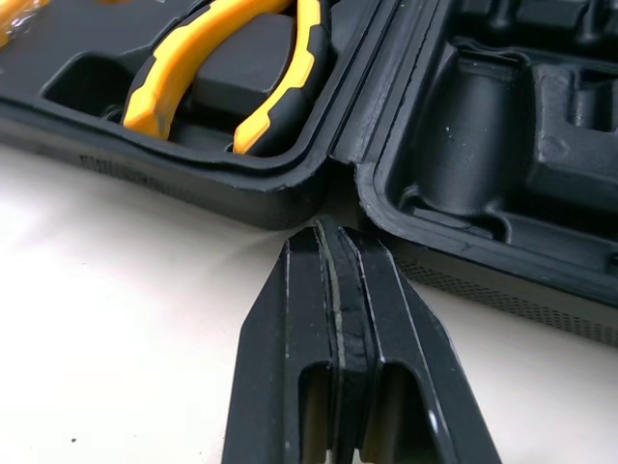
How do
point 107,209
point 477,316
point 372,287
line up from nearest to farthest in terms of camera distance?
point 372,287
point 477,316
point 107,209

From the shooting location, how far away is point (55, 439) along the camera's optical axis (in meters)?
0.095

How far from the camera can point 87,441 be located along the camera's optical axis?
9.4cm

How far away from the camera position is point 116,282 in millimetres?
111

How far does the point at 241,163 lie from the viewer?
0.297 ft

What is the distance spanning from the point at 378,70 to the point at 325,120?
0.079 ft

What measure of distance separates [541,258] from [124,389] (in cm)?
10.4

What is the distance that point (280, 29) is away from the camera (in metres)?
0.120

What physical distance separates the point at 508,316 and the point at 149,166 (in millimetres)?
100

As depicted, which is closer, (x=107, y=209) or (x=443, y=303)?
(x=443, y=303)

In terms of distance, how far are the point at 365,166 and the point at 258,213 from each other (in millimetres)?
32

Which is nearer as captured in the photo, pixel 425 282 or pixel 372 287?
pixel 372 287

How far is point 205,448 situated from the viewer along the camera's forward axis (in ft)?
0.294

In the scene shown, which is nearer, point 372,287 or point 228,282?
point 372,287

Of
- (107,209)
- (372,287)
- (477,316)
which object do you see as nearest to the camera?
(372,287)

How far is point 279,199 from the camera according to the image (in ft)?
0.306

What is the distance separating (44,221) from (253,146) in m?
0.079

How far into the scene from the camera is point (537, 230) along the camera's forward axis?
9.6 cm

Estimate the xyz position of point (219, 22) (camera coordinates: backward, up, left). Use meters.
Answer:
(-0.121, 0.067, 0.028)

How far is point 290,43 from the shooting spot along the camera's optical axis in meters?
0.117

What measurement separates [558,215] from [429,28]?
0.066 m

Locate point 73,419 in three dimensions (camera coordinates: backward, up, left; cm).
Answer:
(-9.7, -4.9, 6.0)

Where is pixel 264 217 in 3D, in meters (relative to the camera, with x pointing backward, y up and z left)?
(-0.105, 0.003, 0.012)
